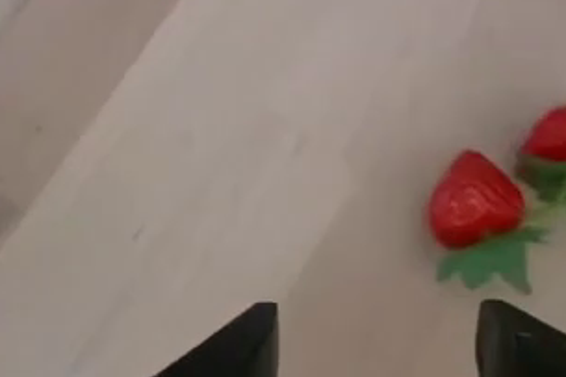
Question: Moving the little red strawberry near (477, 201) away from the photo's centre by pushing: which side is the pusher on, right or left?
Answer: left

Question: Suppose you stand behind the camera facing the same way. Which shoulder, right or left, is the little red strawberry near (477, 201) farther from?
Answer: left

